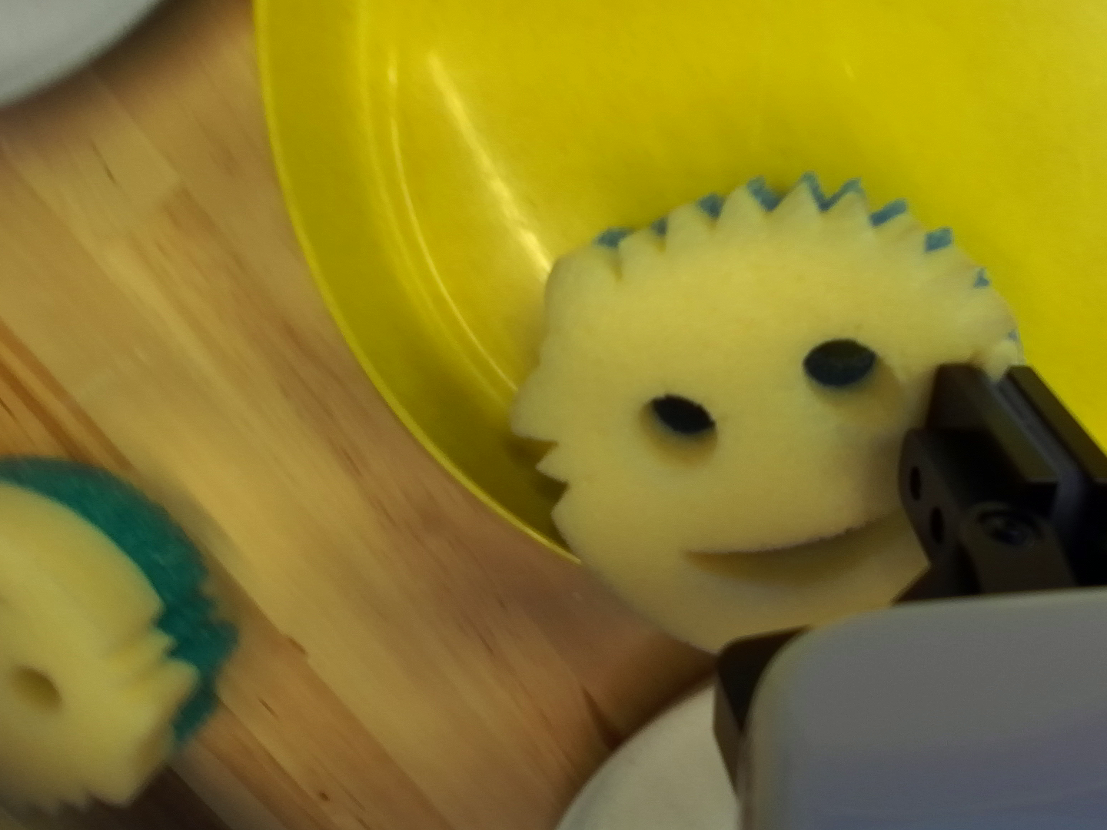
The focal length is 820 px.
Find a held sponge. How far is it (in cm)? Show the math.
Location: (756, 315)
Edge pixels: (560, 480), (1016, 325)
Size in the image = √((1016 − 560)² + (480 − 325)²) = 482 px
Actual size ≈ 9.3 cm
Depth = focal length × actual size / size in the image = 820 × 9.3 / 482 = 15.8 cm
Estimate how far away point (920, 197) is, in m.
0.188
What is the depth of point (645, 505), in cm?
17.3
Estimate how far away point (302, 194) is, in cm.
18.2
